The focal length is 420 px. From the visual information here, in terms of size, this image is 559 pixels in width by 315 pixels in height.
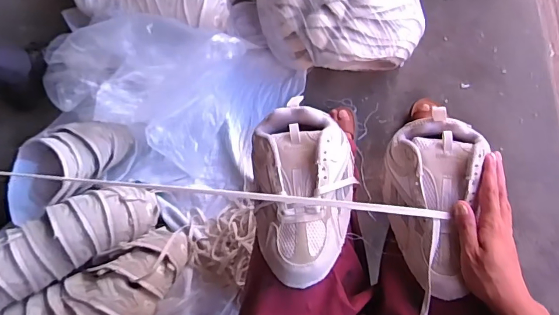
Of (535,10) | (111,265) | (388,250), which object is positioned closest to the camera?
(388,250)

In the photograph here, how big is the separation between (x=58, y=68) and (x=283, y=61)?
1.821ft

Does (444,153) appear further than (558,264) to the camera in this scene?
No

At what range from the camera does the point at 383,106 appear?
103.6cm

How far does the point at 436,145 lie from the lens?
472mm

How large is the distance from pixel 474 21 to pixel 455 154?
2.468ft

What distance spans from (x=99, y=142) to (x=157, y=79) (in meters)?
0.19

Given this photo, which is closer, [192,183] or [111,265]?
[111,265]

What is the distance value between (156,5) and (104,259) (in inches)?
24.76

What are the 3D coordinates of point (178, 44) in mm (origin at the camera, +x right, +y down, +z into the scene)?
(-230, -267, 1027)

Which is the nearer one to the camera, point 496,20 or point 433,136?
point 433,136

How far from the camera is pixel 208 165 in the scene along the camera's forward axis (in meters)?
1.09

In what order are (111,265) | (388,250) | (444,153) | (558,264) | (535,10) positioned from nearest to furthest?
(444,153)
(388,250)
(558,264)
(111,265)
(535,10)

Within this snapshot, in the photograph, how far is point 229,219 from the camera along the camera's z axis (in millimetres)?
992

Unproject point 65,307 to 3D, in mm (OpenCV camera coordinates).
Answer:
(-408, 291, 913)

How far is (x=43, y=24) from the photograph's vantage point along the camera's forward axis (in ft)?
4.33

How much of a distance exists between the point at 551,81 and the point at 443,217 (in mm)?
741

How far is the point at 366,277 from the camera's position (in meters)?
0.55

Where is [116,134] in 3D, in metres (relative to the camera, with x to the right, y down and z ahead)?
(-0.379, -0.057, 1.079)

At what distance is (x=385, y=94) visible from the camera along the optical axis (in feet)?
3.42

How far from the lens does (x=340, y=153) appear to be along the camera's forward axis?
19.94 inches

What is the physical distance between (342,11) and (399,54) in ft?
0.56

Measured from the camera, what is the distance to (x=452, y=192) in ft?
1.50
